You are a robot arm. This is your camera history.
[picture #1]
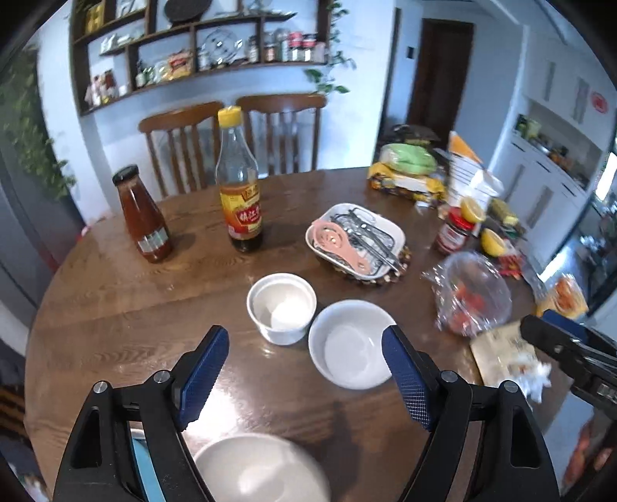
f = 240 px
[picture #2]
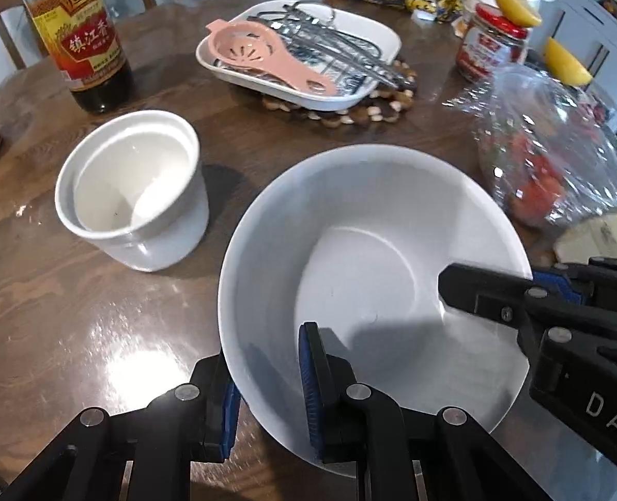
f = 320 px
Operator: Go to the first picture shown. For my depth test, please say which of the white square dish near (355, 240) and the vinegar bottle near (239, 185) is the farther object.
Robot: the white square dish
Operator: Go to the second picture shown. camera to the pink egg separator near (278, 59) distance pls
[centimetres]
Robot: 20.4 cm
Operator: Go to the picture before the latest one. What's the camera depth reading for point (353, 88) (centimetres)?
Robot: 106.4 cm
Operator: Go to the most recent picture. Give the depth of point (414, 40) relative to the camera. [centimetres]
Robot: 32.0 cm
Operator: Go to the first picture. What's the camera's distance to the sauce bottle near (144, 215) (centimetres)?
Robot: 32.2 cm
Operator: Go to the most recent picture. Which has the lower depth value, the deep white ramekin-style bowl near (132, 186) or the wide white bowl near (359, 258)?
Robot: the wide white bowl
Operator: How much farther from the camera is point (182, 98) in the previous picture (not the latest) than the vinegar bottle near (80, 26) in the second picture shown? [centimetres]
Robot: 73.7 cm
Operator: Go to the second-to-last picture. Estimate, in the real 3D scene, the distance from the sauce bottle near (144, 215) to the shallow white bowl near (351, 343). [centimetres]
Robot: 37.8 cm
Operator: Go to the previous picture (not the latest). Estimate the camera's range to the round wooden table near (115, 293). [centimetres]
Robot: 33.5 cm
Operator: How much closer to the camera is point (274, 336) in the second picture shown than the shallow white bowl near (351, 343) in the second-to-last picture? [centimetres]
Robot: 19.1 cm
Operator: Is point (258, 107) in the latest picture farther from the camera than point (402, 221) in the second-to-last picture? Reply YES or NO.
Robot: NO
